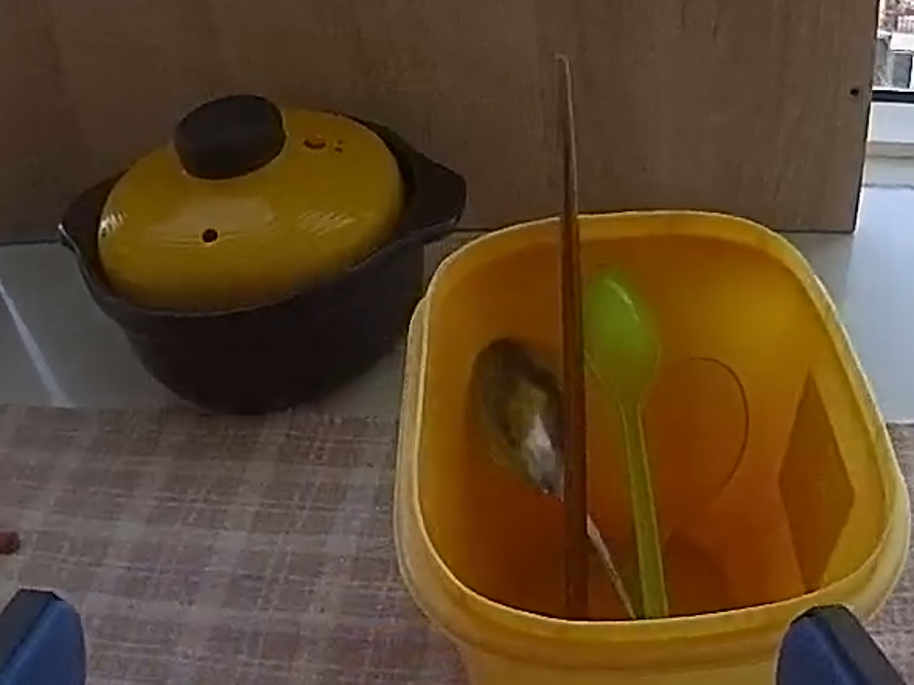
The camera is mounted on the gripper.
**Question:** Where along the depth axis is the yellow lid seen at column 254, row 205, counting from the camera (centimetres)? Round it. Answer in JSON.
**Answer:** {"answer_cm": 40}

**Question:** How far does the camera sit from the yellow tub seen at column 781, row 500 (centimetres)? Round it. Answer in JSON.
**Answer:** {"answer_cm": 28}

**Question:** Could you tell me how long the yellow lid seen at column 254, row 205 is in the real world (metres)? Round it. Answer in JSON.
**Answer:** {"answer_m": 0.14}

